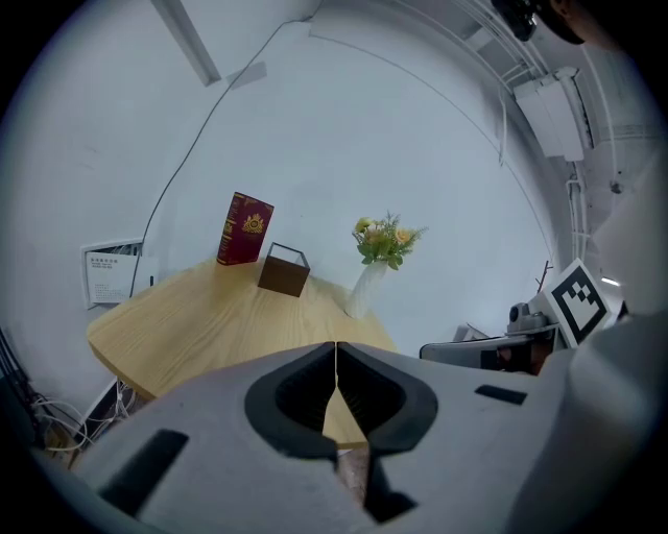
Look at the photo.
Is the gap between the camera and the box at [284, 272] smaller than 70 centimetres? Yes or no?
yes
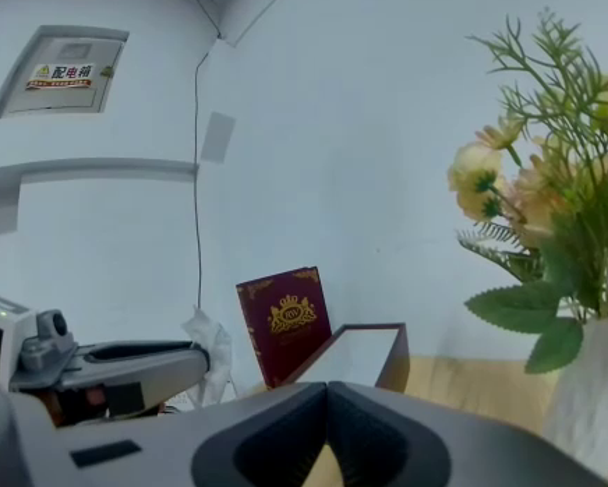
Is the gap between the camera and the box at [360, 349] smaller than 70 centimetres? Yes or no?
yes
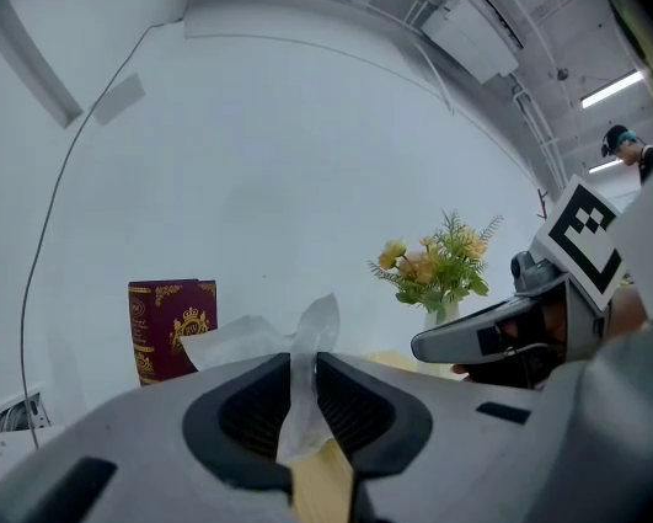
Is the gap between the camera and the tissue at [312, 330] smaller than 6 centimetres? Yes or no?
no
